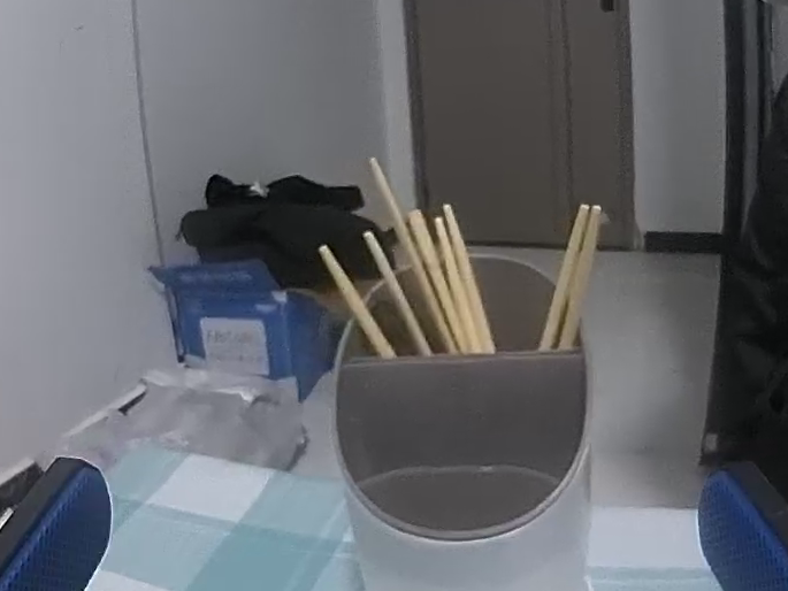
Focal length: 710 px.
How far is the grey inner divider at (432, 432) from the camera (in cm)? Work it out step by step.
Physical size ≈ 10.2 cm
Opposite edges: (353, 484), (556, 351)
Size in pixels = √((556 - 353)² + (484 - 351)²) = 243 px
Depth = focal length · physical size / size in pixels = 710 · 10.2 / 243 = 29.8 cm
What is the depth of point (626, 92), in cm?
242.0
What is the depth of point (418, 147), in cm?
279.1
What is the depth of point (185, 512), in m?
0.43
